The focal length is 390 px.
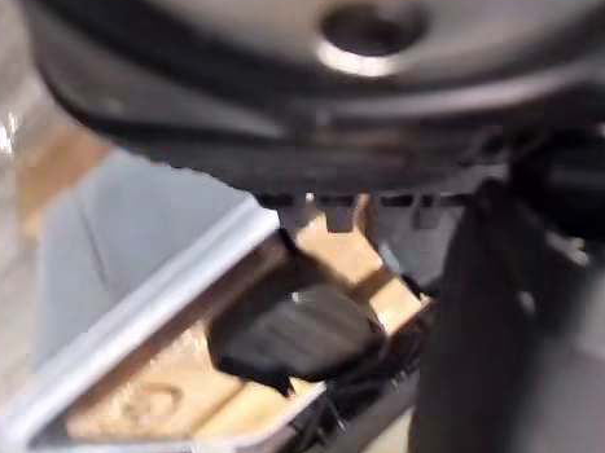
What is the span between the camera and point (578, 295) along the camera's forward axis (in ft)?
0.124

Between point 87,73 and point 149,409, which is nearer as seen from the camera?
point 87,73

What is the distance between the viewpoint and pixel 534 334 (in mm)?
41

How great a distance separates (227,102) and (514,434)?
0.055m

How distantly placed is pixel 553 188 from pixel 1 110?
89.6cm

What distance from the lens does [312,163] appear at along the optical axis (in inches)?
2.46

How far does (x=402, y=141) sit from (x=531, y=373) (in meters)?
0.034

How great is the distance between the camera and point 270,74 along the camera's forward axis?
0.049 meters

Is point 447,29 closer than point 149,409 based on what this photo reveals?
Yes

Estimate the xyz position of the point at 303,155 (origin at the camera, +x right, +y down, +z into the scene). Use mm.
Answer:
(0, -11, 59)

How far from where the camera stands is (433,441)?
2.29 inches

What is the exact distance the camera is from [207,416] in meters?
0.502

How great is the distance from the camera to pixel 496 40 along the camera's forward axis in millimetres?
43

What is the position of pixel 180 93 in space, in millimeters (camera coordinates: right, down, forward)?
(-15, -17, 53)

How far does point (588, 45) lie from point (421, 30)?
19mm

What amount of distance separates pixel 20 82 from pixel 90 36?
2.732 feet

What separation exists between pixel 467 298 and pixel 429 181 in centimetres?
2.5

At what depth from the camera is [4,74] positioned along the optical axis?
27.78 inches

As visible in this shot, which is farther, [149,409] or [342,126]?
[149,409]

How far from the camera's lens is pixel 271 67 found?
1.93 inches

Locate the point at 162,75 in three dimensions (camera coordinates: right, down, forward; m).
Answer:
(-0.017, -0.019, 0.052)
